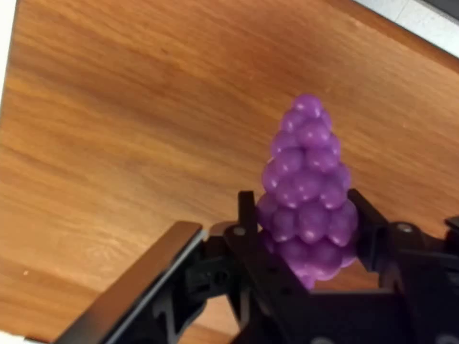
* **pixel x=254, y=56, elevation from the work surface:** 0.000 metres
